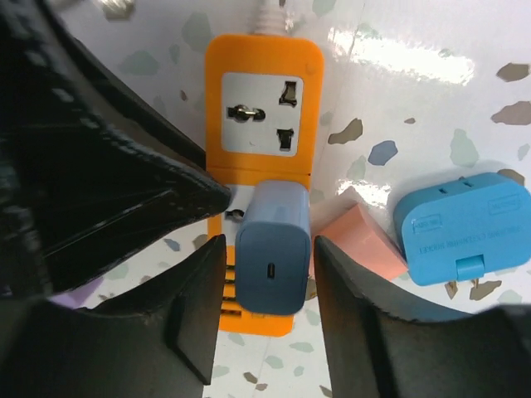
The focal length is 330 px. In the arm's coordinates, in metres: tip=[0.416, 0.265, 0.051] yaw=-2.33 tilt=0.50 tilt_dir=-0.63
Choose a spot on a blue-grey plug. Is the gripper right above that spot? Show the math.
Blue-grey plug: pixel (274, 249)
Spot straight below the gripper: (269, 243)
Offset right in the image ≈ 0.005 m
Offset up in the image ≈ 0.013 m
Image right, in the arm's axes = (cos(yaw), sin(yaw)) = (cos(-2.33), sin(-2.33)) = (-0.688, -0.725)
Image up, in the arm's axes = (-sin(yaw), cos(yaw)) = (0.725, -0.688)
Move = offset right × image right + offset up × image up = 0.005 × (-0.688, -0.725) + 0.013 × (0.725, -0.688) = (0.006, -0.013) m
New position = tip + move = (0.416, 0.265) + (0.006, -0.013) = (0.422, 0.252) m
Length of the move = √(0.006² + (-0.013)²) = 0.014 m
Lined up (within 0.02 m)? 0.014 < 0.02, so yes
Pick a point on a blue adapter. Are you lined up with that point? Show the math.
Blue adapter: pixel (465, 224)
Spot straight below the gripper: (269, 243)
Offset right in the image ≈ 0.100 m
Offset up in the image ≈ -0.001 m
Image right, in the arm's axes = (cos(yaw), sin(yaw)) = (cos(-2.33), sin(-2.33)) = (-0.688, -0.725)
Image up, in the arm's axes = (-sin(yaw), cos(yaw)) = (0.725, -0.688)
Move = offset right × image right + offset up × image up = 0.100 × (-0.688, -0.725) + (-0.001) × (0.725, -0.688) = (-0.070, -0.072) m
New position = tip + move = (0.416, 0.265) + (-0.070, -0.072) = (0.346, 0.193) m
Length of the move = √((-0.070)² + (-0.072)²) = 0.100 m
Lined up (within 0.02 m)? 0.100 ≥ 0.02, so no
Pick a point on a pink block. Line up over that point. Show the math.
Pink block: pixel (361, 240)
Spot straight below the gripper: (269, 243)
Offset right in the image ≈ 0.046 m
Offset up in the image ≈ -0.008 m
Image right, in the arm's axes = (cos(yaw), sin(yaw)) = (cos(-2.33), sin(-2.33)) = (-0.688, -0.725)
Image up, in the arm's axes = (-sin(yaw), cos(yaw)) = (0.725, -0.688)
Move = offset right × image right + offset up × image up = 0.046 × (-0.688, -0.725) + (-0.008) × (0.725, -0.688) = (-0.037, -0.028) m
New position = tip + move = (0.416, 0.265) + (-0.037, -0.028) = (0.379, 0.237) m
Length of the move = √((-0.037)² + (-0.028)²) = 0.046 m
Lined up to begin with (within 0.02 m)? 0.046 ≥ 0.02, so no
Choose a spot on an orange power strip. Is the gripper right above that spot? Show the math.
Orange power strip: pixel (264, 50)
Spot straight below the gripper: (269, 243)
Offset right in the image ≈ -0.001 m
Offset up in the image ≈ 0.080 m
Image right, in the arm's axes = (cos(yaw), sin(yaw)) = (cos(-2.33), sin(-2.33)) = (-0.688, -0.725)
Image up, in the arm's axes = (-sin(yaw), cos(yaw)) = (0.725, -0.688)
Move = offset right × image right + offset up × image up = -0.001 × (-0.688, -0.725) + 0.080 × (0.725, -0.688) = (0.059, -0.054) m
New position = tip + move = (0.416, 0.265) + (0.059, -0.054) = (0.475, 0.211) m
Length of the move = √(0.059² + (-0.054)²) = 0.080 m
Lined up (within 0.02 m)? 0.080 ≥ 0.02, so no
